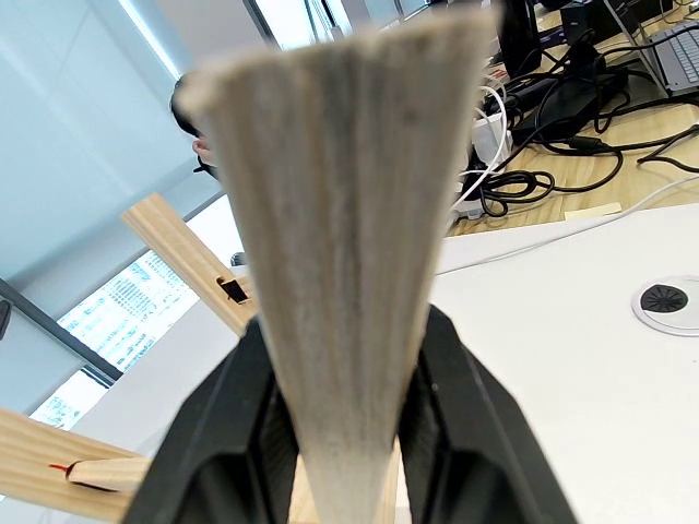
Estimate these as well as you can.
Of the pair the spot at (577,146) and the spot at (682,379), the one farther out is the spot at (577,146).
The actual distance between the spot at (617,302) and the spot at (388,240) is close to 30 cm.
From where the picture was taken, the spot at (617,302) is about 26 cm away.
